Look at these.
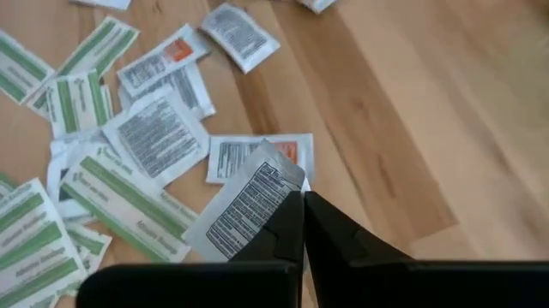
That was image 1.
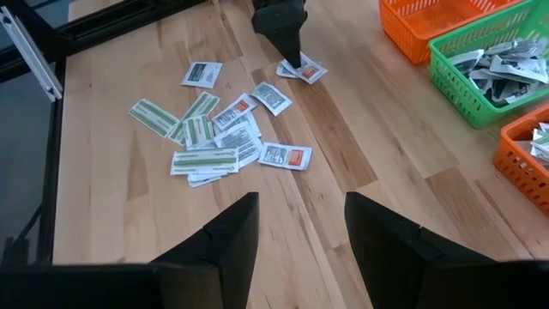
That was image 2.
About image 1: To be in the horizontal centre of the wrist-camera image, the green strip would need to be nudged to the right.
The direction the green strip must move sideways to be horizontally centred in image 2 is right.
